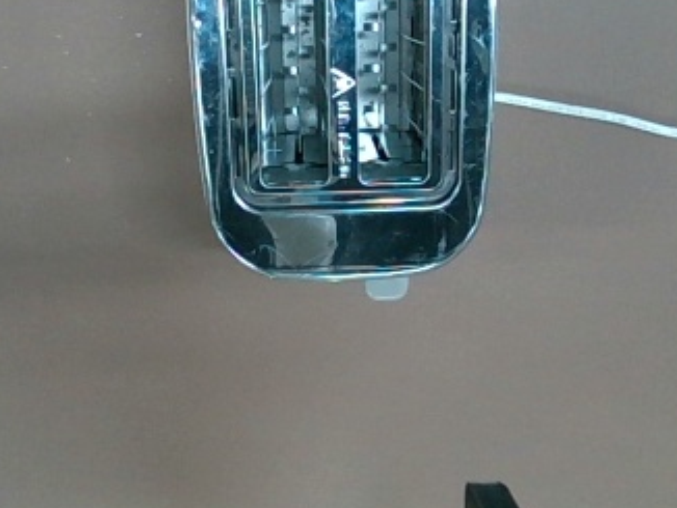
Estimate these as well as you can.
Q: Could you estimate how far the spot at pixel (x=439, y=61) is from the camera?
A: 412 mm
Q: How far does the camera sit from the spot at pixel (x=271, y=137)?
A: 462 mm
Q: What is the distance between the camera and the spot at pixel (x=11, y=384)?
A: 646 mm
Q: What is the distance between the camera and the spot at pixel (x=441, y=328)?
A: 641 mm
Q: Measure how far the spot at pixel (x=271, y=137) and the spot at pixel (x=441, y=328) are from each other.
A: 249 mm
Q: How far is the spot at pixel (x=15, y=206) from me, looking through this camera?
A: 600 mm
